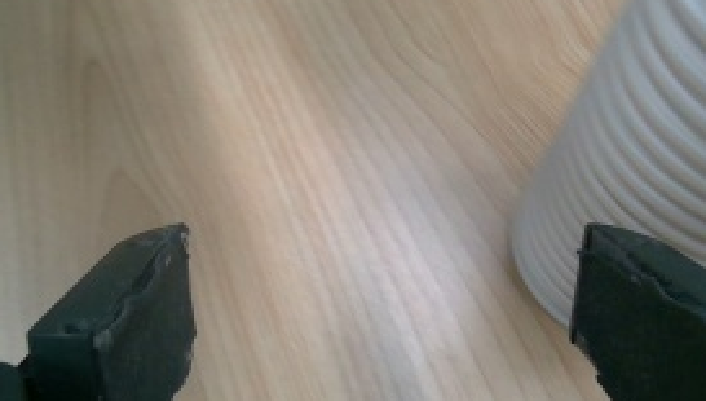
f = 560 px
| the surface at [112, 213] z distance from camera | 19 centimeters. |
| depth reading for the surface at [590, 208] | 14 centimeters. |
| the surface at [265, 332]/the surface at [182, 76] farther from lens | The surface at [182, 76]. |
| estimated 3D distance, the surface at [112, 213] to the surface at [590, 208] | 15 centimeters. |
